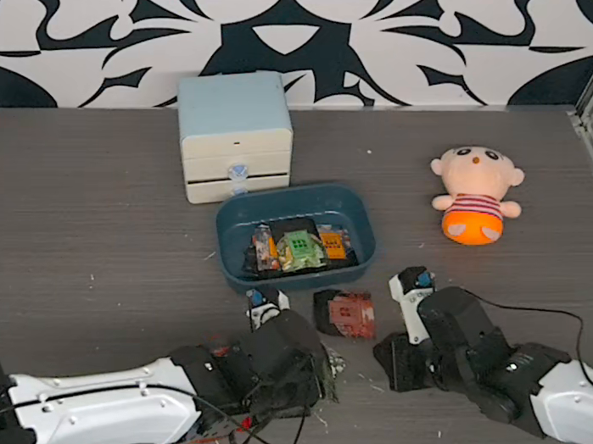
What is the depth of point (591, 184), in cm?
113.2
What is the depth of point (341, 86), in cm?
123.0
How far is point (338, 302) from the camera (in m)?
0.956
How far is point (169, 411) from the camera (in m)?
0.563
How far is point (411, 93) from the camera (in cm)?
124.6
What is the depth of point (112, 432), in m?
0.514
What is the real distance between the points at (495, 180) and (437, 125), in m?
0.232
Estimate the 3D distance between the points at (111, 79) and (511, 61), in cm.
74.2
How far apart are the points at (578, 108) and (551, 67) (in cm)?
12.8
